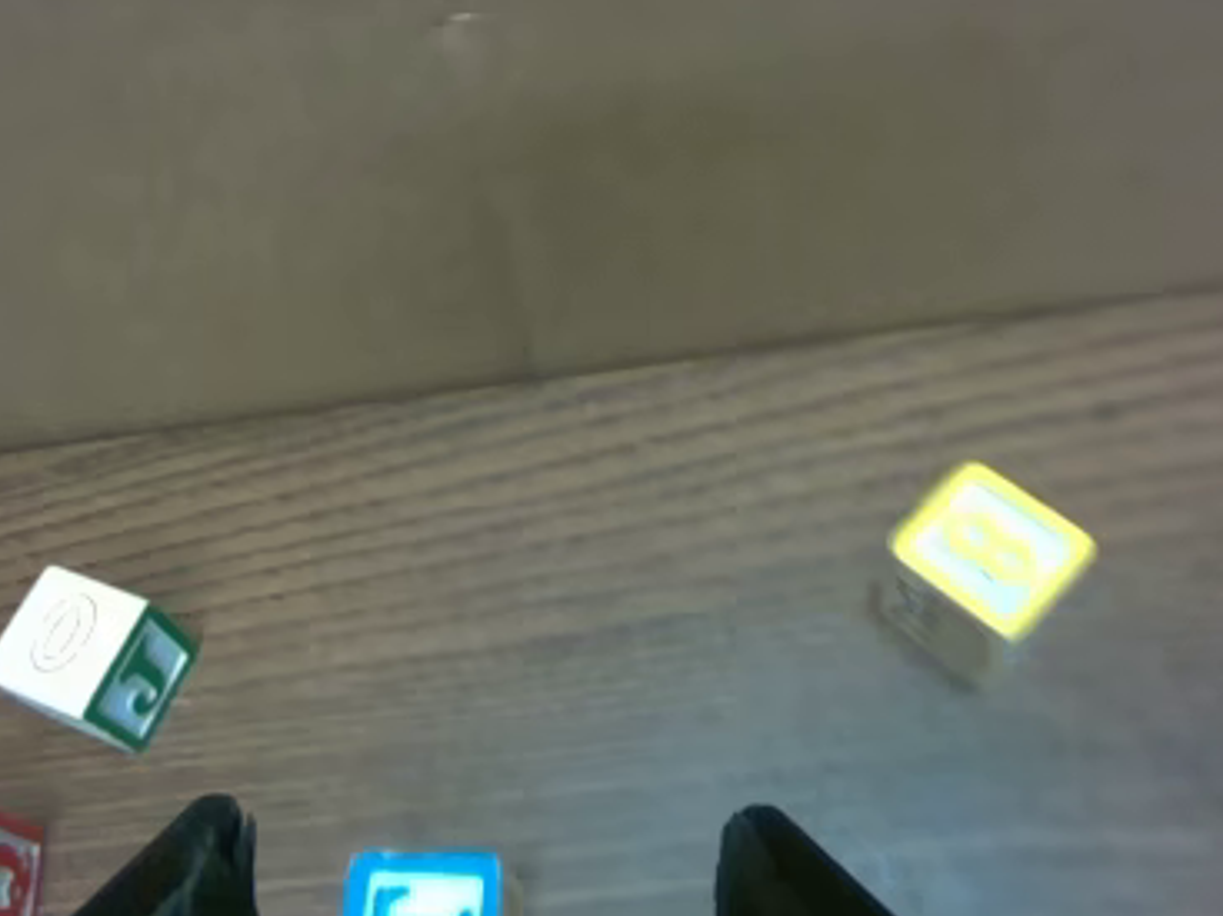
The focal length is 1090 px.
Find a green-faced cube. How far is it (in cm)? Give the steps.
Location: (91, 654)
Edges: (15, 617), (170, 694)
Span in the image = √((170 - 15)² + (694 - 617)²) = 173 px
Real span ≈ 3.9 cm
Depth = focal length × real span / span in the image = 1090 × 3.9 / 173 = 24.6 cm
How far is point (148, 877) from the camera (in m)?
0.076
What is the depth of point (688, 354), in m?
0.282
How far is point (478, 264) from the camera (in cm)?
25.0
